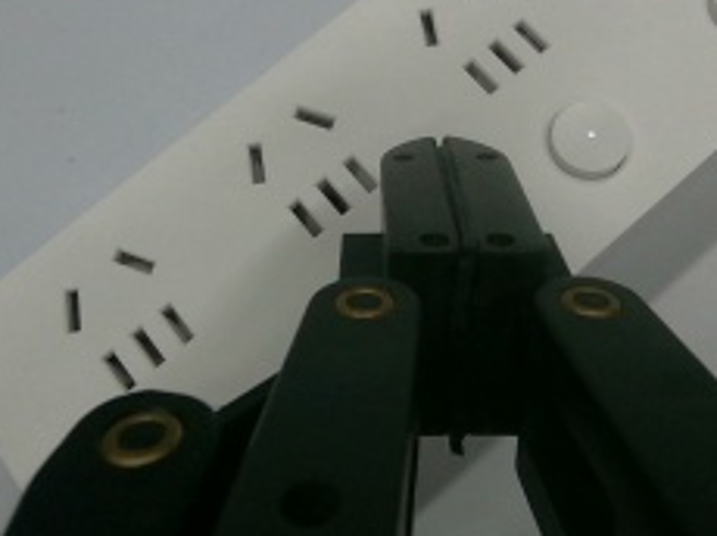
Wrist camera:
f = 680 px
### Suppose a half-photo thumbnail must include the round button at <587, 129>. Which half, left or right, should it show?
right

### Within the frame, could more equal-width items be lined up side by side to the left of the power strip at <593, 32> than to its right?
yes

